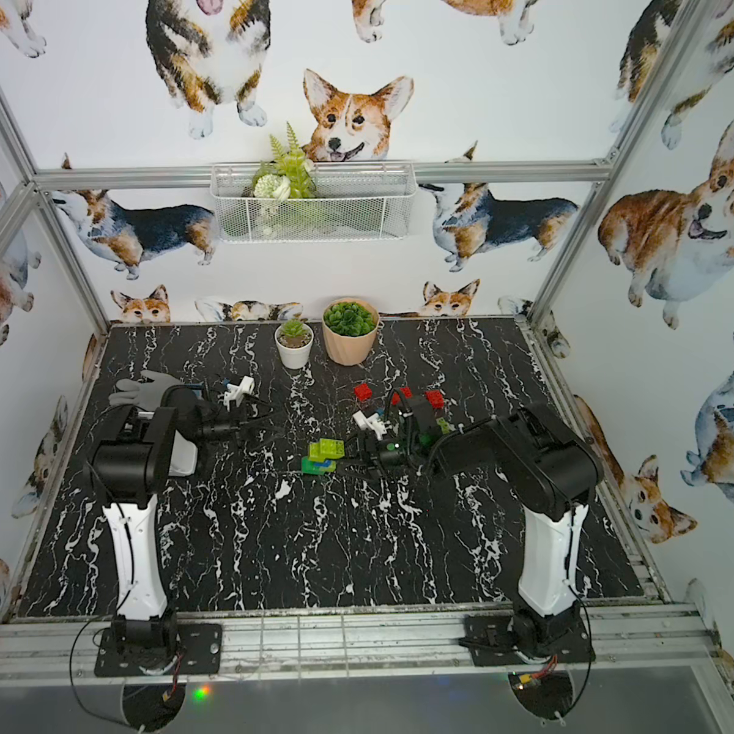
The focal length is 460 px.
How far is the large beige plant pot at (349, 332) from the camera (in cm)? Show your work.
Edges: (321, 332), (377, 332)
Real size ≈ 13.1 cm
Size in pixels = 377 - 321 = 56 px
Depth = focal length * real size / size in pixels = 460 * 13.1 / 56 = 107.6 cm
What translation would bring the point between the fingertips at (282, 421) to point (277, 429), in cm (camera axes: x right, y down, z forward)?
-1.2, 2.3, 4.1
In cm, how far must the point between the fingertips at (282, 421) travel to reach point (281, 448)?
11.5
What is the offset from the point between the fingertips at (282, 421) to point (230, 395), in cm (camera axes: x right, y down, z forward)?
-10.5, -5.0, 1.9
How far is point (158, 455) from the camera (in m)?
0.580
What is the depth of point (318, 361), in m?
1.158
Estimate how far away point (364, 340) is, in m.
1.063
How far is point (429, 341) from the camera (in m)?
1.205
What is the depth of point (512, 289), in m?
1.227
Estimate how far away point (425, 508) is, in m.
0.909
